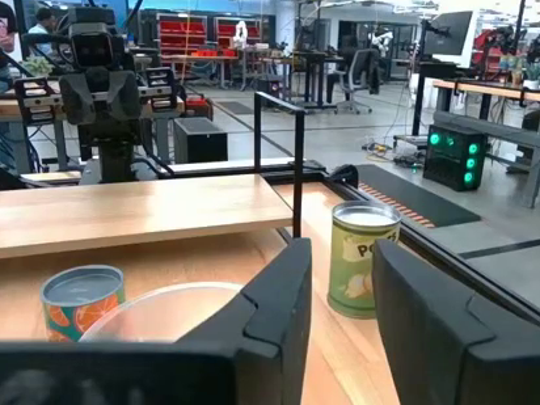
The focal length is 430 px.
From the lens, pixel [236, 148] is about three hundred seventy-three centimetres away.
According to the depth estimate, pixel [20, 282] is forty-seven centimetres from the camera.
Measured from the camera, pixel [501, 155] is four hundred forty-five centimetres away.
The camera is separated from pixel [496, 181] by three hundred ninety-six centimetres.
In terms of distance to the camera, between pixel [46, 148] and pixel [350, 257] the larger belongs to pixel [46, 148].
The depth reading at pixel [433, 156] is four hundred seventeen centimetres.
